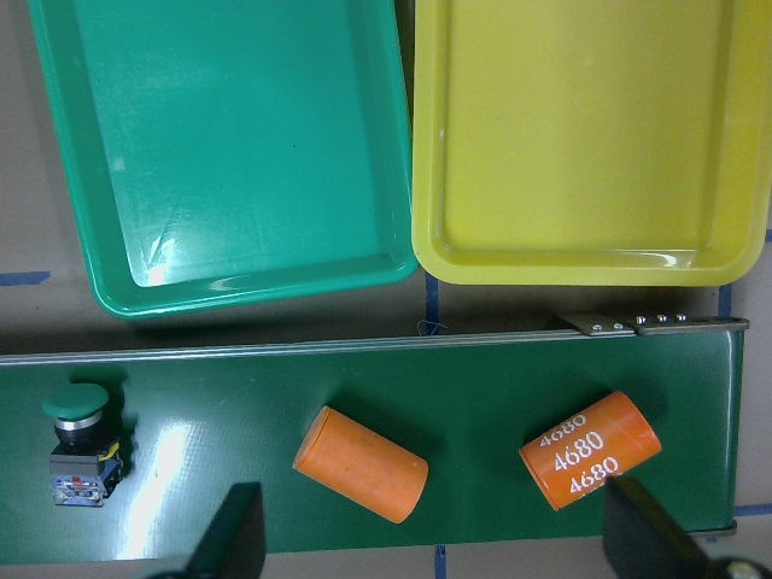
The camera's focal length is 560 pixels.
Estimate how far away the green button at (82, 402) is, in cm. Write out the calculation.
True span ≈ 4.0 cm
Edge pixels: (44, 402), (106, 402)
Span in pixels = 106 - 44 = 62 px
Distance from the camera = focal length * true span / span in pixels = 560 * 4.0 / 62 = 36.1 cm
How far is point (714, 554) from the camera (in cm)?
49.1
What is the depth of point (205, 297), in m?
0.421
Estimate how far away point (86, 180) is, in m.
0.406
